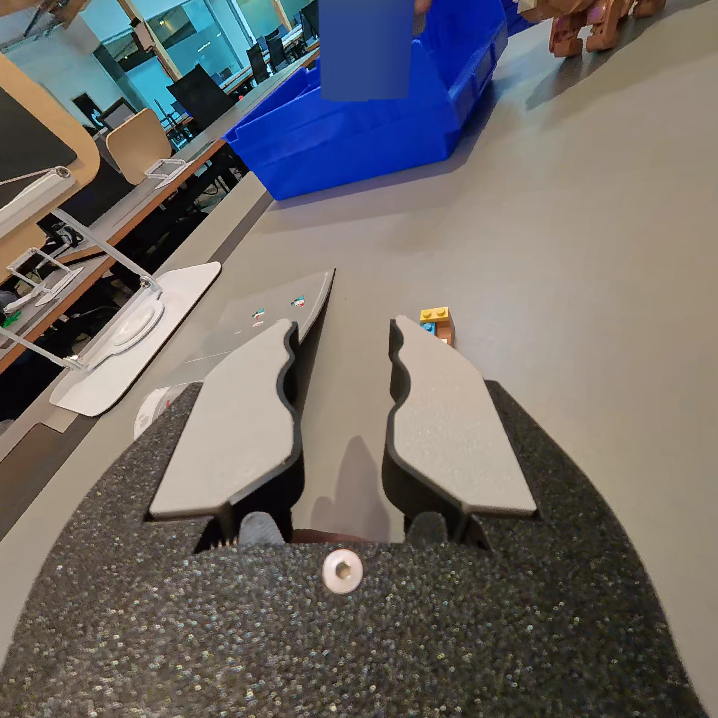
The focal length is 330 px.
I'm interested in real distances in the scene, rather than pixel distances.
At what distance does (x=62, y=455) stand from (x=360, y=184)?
0.419 metres

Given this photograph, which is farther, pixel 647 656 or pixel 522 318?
pixel 522 318

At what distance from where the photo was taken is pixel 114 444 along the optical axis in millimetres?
279

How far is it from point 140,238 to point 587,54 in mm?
1740

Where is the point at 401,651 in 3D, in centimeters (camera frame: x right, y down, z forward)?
(0.5, 3.7, 4.4)

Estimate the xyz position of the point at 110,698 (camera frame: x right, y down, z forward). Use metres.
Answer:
(-0.029, 0.039, 0.039)

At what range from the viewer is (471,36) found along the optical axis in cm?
38.2

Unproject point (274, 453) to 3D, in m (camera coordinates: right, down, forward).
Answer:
(-0.019, 0.021, 0.073)

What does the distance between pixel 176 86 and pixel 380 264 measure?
3.166m

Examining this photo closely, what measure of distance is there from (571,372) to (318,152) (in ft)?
1.186

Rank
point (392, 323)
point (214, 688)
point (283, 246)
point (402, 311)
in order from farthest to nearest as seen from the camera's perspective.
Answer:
point (283, 246)
point (402, 311)
point (392, 323)
point (214, 688)

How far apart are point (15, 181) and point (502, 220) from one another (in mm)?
486

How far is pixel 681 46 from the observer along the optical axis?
276 mm

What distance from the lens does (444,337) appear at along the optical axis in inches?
7.56

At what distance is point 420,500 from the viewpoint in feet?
0.234

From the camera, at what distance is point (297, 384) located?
225 millimetres

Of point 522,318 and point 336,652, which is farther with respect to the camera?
point 522,318

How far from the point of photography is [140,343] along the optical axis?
1.217ft

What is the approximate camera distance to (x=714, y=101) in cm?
22.3

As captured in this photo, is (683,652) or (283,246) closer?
(683,652)

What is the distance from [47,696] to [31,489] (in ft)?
1.208

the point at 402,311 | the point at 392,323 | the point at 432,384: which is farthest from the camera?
the point at 402,311

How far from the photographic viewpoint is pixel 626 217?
19.7cm
